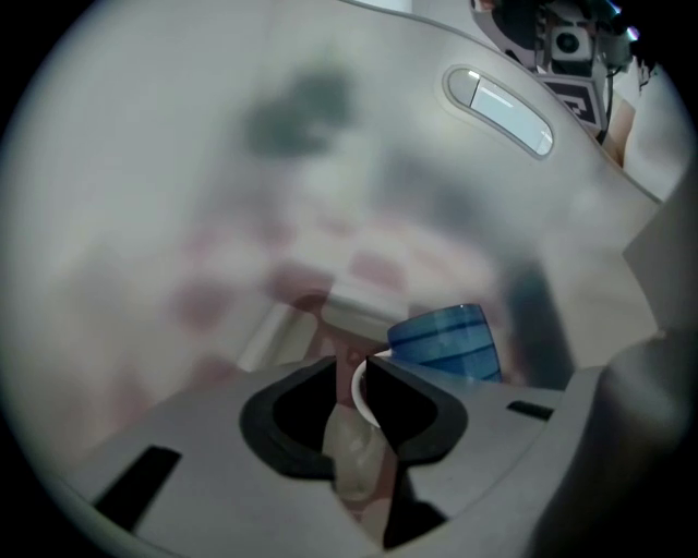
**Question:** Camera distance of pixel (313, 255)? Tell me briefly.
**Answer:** Approximately 209 mm.

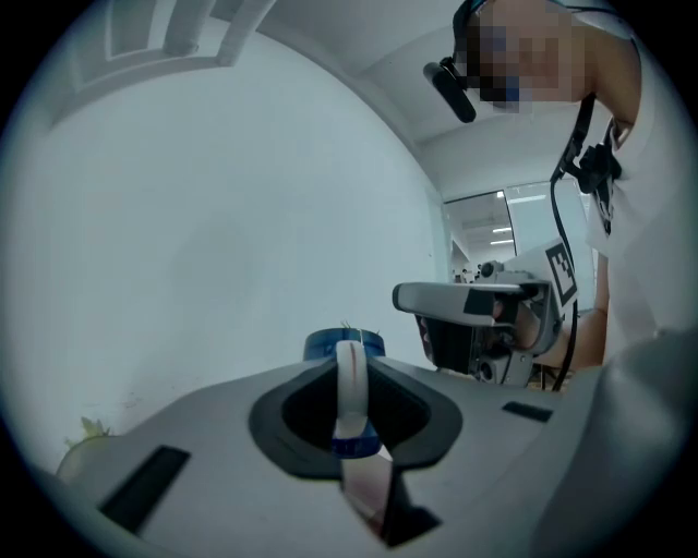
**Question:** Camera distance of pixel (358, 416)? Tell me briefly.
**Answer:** Approximately 85 mm.

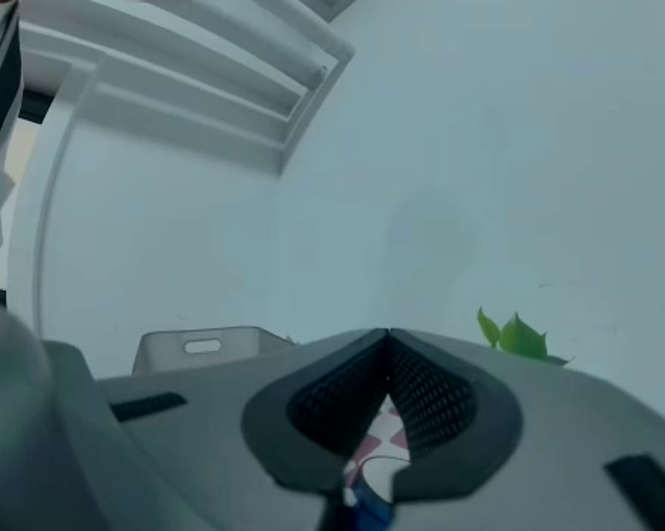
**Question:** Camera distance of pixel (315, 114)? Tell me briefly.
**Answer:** Approximately 706 mm.

